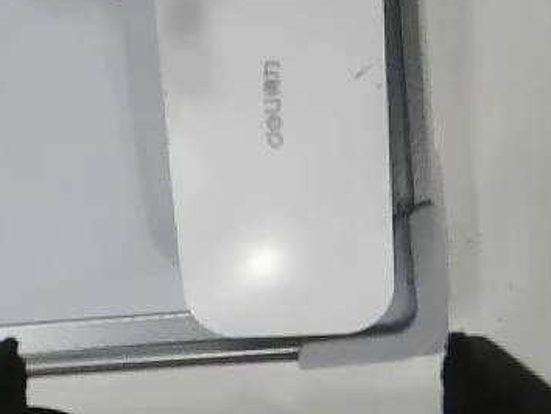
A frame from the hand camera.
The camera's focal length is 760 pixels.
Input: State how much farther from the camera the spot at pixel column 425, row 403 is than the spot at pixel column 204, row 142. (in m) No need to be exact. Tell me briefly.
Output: Close to 0.05 m.
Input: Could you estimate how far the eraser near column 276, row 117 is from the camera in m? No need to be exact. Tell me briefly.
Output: Roughly 0.21 m.
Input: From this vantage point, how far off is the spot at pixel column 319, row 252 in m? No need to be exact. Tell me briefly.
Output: Around 0.22 m.
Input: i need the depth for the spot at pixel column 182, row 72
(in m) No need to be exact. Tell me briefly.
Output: Its depth is about 0.21 m.
